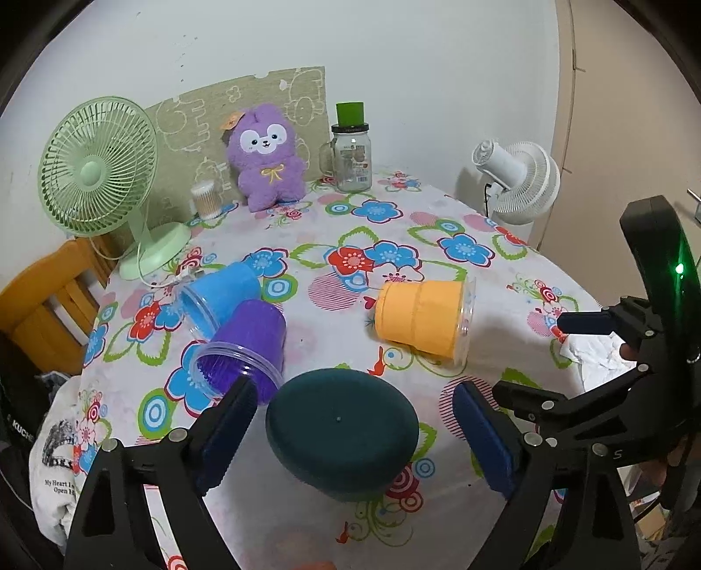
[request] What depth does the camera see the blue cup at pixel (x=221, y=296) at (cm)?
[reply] 23.5
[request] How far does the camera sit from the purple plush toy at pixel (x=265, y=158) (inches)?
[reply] 17.0
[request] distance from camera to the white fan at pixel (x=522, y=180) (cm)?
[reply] 62.5
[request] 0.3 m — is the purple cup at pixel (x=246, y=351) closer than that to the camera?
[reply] Yes.
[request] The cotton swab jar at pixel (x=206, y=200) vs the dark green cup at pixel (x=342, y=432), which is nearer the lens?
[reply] dark green cup
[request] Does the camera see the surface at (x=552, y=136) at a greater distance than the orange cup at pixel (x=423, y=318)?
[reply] Yes.
